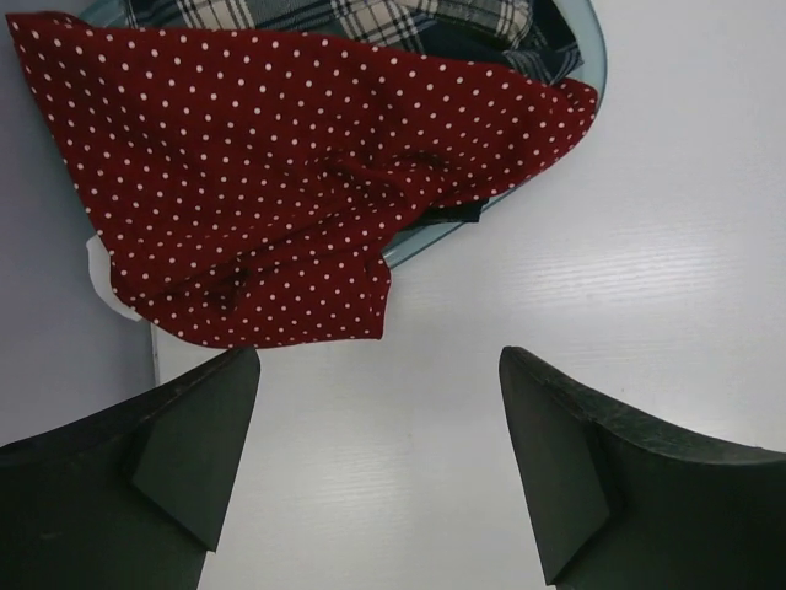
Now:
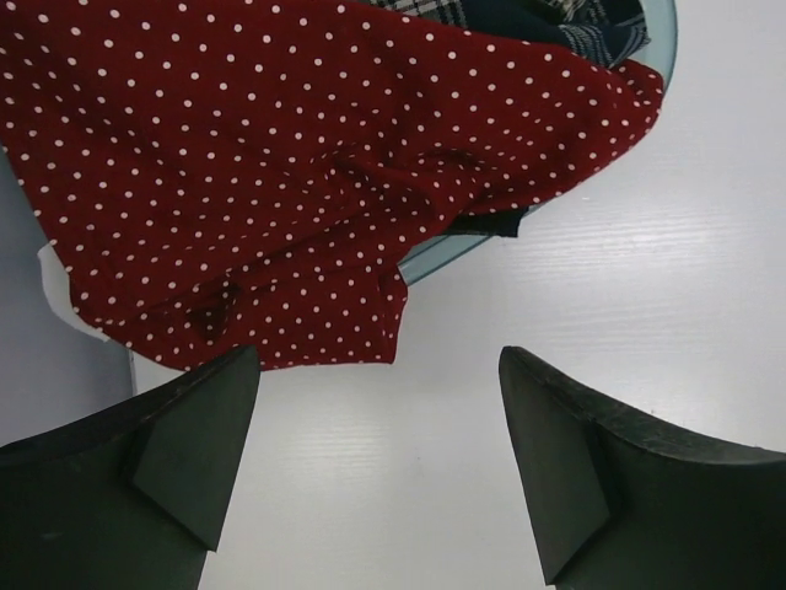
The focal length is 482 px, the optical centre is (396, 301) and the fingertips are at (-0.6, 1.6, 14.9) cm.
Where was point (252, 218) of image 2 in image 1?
[259, 213]
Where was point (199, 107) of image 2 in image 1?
[217, 120]
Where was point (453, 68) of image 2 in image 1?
[414, 84]
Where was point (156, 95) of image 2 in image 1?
[184, 112]
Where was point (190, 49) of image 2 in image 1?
[210, 76]
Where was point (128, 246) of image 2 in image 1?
[158, 236]
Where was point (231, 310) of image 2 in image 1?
[241, 290]
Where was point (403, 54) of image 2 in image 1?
[374, 75]
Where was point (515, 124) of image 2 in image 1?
[469, 128]
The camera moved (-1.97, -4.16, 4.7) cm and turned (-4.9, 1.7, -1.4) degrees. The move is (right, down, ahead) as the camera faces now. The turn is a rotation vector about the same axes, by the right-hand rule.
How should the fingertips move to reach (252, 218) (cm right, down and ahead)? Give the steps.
In image 1: (259, 213)
Lens distortion: small
Without the rotation = (259, 213) rotated by (4.9, -1.7, 1.4) degrees = (243, 165)
Disparity in y = 165 - 218 = -53 px
Pixels from centre = 165 - 301 = -136 px
Depth = (focal length × move down - pixels from centre × move ahead) / disparity = (482 × (-4.16) - (-136) × 4.7) / (-53) = (-2005.12 - (-639.2)) / (-53) = -1365.92 / (-53) = 25.8 cm
Right of the camera = (x - centre x) × depth / focal length = (252 - 396) × 25.8 / 482 = -7.7 cm
Down from the camera = (y - centre y) × depth / focal length = (218 - 301) × 25.8 / 482 = -4.4 cm
From the fingertips = (right, down, depth) - fingertips = (-7.7, -4.4, 25.8) - (-0.6, 1.6, 14.9) = (-7.1, -6.0, 10.9) cm
Between the fingers? no
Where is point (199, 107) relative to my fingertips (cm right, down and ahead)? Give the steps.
In image 1: (217, 120)
Lens distortion: small
Without the rotation = (217, 120) rotated by (4.9, -1.7, 1.4) degrees = (199, 64)
Disparity in y = 64 - 107 = -43 px
Pixels from centre = 64 - 301 = -237 px
Depth = (focal length × move down - pixels from centre × move ahead) / disparity = (482 × (-4.16) - (-237) × 4.7) / (-43) = (-2005.12 - (-1113.9)) / (-43) = -891.22 / (-43) = 20.7 cm
Right of the camera = (x - centre x) × depth / focal length = (199 - 396) × 20.7 / 482 = -8.5 cm
Down from the camera = (y - centre y) × depth / focal length = (107 - 301) × 20.7 / 482 = -8.3 cm
From the fingertips = (right, down, depth) - fingertips = (-8.5, -8.3, 20.7) - (-0.6, 1.6, 14.9) = (-7.9, -9.9, 5.8) cm
Between the fingers? no
